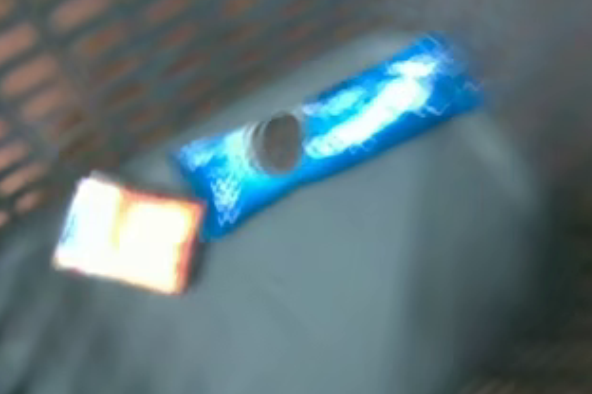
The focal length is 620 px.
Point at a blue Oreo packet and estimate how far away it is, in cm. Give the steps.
Position in the image: (249, 163)
Edges: (197, 194), (460, 62)
Span in the image = sqrt((460 - 197)^2 + (194 - 62)^2) = 294 px
Real span ≈ 19.4 cm
Depth = focal length * real span / span in the image = 620 * 19.4 / 294 = 40.9 cm
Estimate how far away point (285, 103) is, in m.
0.410
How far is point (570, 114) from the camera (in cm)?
34.7
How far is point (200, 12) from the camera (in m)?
0.320
